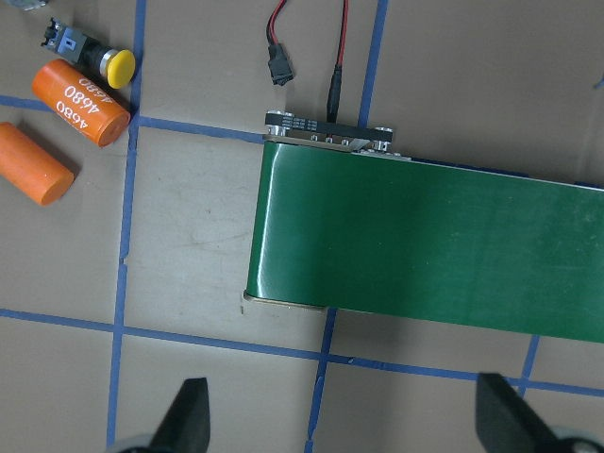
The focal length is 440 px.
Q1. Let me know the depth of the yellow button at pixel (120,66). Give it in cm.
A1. The depth is 42.1cm.

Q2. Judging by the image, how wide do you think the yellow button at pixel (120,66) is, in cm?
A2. That'd be about 2.8cm.

